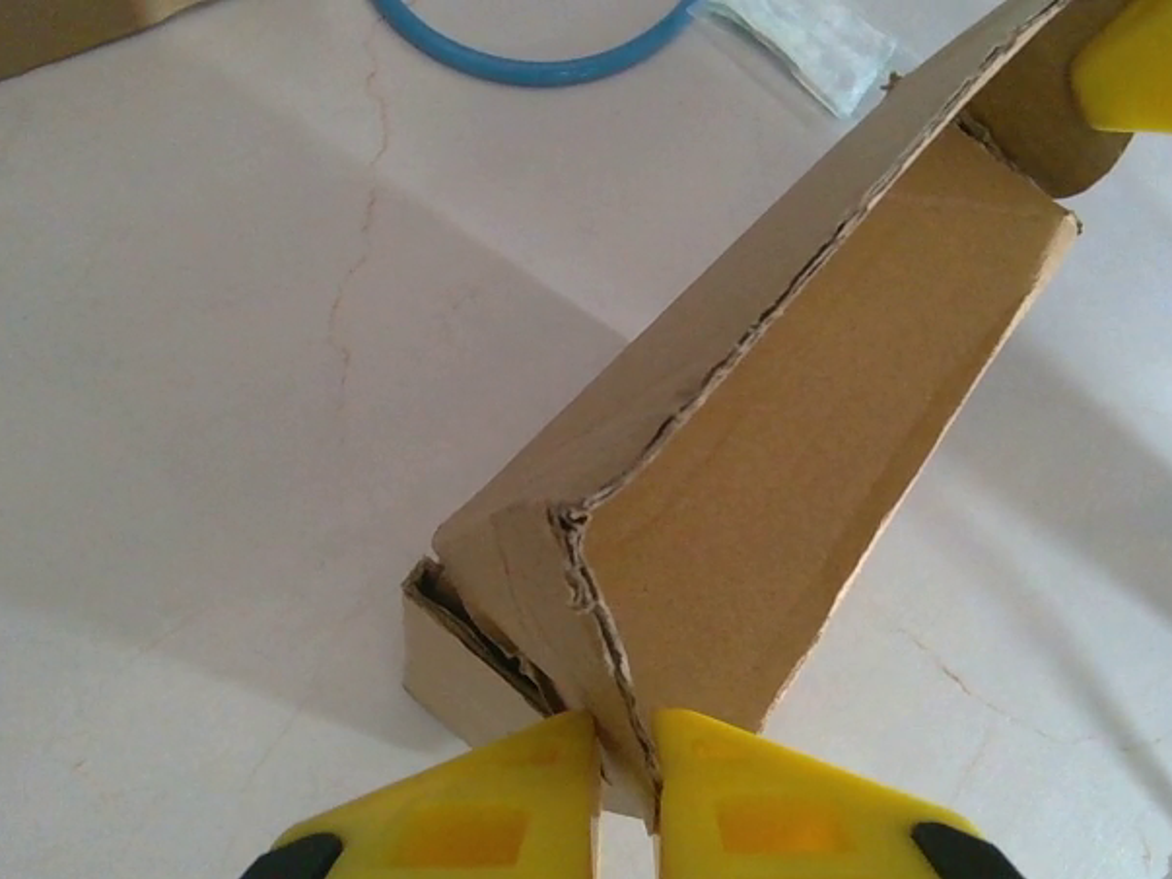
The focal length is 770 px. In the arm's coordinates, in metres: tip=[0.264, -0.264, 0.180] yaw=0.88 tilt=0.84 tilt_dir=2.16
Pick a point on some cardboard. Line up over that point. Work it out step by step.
Cardboard: pixel (35, 34)
Spot straight below the gripper: (626, 750)
Gap right in the picture ≈ -0.158 m
Gap up in the picture ≈ 0.225 m
Picture right, in the arm's axes = (cos(yaw), sin(yaw)) = (cos(0.88), sin(0.88)) = (0.637, 0.771)
Picture up, in the arm's axes = (-sin(yaw), cos(yaw)) = (-0.771, 0.637)
Move = gap right × picture right + gap up × picture up = -0.158 × (0.637, 0.771) + 0.225 × (-0.771, 0.637) = (-0.274, 0.022) m
New position = tip + move = (0.264, -0.264) + (-0.274, 0.022) = (-0.010, -0.242) m
Distance to move = √((-0.274)² + 0.022²) = 0.275 m
Lined up already (within 0.02 m)? 0.275 ≥ 0.02, so no
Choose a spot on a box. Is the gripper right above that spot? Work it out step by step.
Box: pixel (661, 555)
Spot straight below the gripper: (626, 750)
Gap right in the picture ≈ 0.007 m
Gap up in the picture ≈ 0.026 m
Picture right, in the arm's axes = (cos(yaw), sin(yaw)) = (cos(0.88), sin(0.88)) = (0.637, 0.771)
Picture up, in the arm's axes = (-sin(yaw), cos(yaw)) = (-0.771, 0.637)
Move = gap right × picture right + gap up × picture up = 0.007 × (0.637, 0.771) + 0.026 × (-0.771, 0.637) = (-0.016, 0.022) m
New position = tip + move = (0.264, -0.264) + (-0.016, 0.022) = (0.248, -0.242) m
Distance to move = √((-0.016)² + 0.022²) = 0.027 m
Lined up (within 0.02 m)? 0.027 ≥ 0.02, so no
